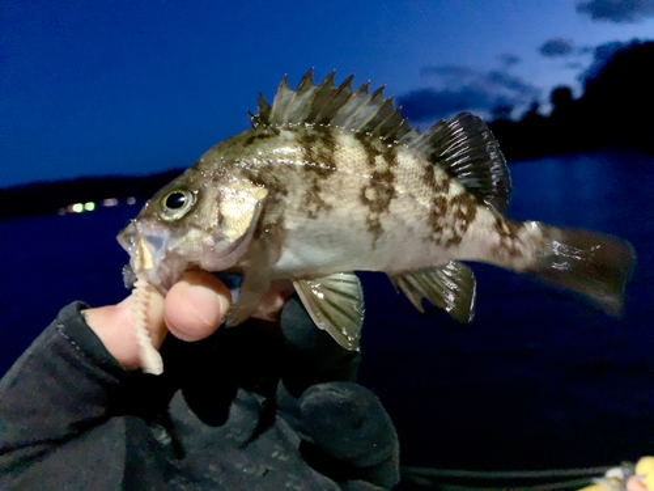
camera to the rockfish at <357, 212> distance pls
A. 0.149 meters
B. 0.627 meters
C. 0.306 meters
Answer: A.
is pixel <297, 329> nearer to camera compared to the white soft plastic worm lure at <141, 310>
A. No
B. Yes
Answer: A.
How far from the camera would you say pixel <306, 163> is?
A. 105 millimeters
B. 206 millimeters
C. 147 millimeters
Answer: C.
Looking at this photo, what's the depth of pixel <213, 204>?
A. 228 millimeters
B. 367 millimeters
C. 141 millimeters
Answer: C.
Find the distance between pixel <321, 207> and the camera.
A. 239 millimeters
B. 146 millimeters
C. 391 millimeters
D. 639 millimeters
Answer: B.
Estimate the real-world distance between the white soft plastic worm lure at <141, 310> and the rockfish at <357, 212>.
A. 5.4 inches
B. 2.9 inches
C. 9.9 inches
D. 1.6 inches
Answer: B.
